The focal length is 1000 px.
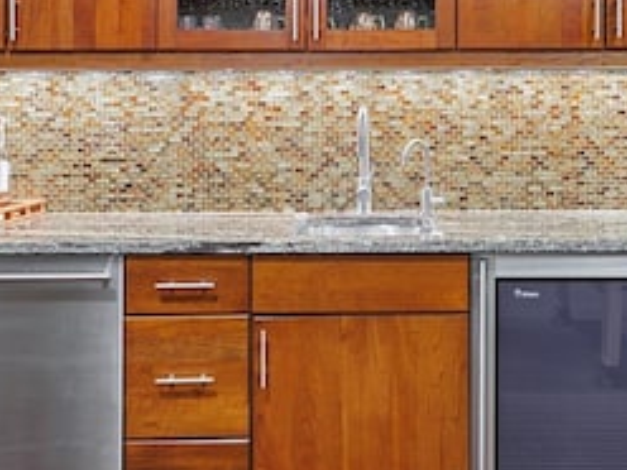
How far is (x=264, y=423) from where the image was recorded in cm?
272

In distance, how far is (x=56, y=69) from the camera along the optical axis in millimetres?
3103

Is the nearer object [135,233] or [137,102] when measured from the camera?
[135,233]

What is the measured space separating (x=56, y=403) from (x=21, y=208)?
30.4 inches

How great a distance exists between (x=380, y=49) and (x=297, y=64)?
26 centimetres

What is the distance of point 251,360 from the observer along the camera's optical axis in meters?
2.72

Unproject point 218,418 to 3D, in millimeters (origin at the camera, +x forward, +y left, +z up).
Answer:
(2735, 248, -482)

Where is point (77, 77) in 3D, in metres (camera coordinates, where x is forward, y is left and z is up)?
(3.40, 0.80, 0.54)

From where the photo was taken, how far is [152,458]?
9.05 feet

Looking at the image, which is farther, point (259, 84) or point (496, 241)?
point (259, 84)

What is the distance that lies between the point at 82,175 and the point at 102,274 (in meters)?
0.83

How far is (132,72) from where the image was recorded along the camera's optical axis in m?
3.34

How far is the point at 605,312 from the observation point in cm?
264

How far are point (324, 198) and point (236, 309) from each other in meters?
0.80

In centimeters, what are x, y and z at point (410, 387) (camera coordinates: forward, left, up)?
(269, -26, -40)

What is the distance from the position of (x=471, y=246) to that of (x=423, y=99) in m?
0.86

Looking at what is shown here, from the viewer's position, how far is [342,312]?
2.68 meters

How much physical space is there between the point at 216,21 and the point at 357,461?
1.36 metres

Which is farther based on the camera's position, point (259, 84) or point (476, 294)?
point (259, 84)

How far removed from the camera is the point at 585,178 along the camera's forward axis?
131 inches

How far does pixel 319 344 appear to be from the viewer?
106 inches
